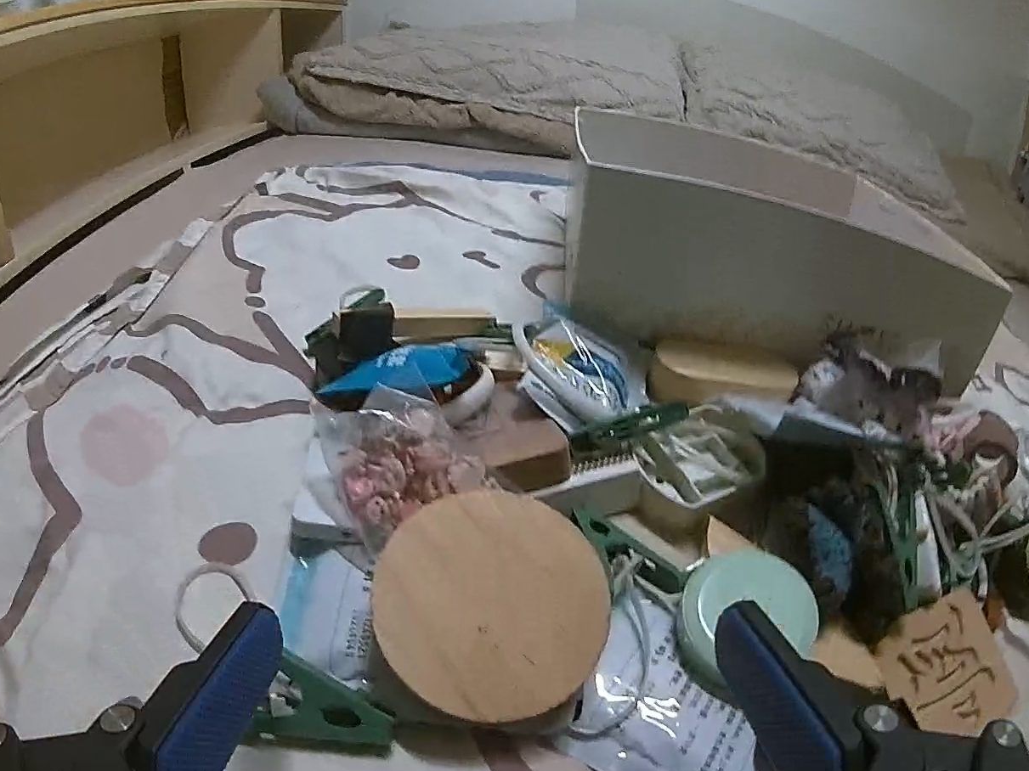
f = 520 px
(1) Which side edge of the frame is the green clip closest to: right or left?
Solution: Left.
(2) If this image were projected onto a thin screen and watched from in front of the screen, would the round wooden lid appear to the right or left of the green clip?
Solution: Right.
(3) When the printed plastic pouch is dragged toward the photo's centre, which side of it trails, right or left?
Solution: Right.
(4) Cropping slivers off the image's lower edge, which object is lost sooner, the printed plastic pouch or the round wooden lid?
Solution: The printed plastic pouch.
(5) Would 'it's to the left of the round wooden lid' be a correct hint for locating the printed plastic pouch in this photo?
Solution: No.
